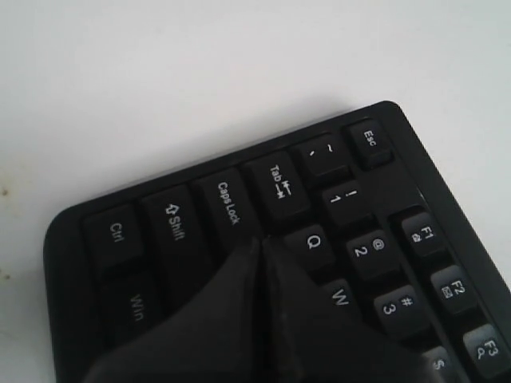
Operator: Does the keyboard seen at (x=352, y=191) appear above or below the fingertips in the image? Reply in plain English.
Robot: The keyboard seen at (x=352, y=191) appears above the fingertips in the image.
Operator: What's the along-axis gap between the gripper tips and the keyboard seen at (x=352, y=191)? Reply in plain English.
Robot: The remaining forward travel before the fingers are even with the keyboard seen at (x=352, y=191) is 2.5 centimetres.
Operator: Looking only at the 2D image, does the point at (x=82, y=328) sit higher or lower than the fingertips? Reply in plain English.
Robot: The point at (x=82, y=328) is lower in the 2D image.
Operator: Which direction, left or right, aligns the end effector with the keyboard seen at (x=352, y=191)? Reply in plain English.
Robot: With the gripper as reference, the keyboard seen at (x=352, y=191) sits to the right.
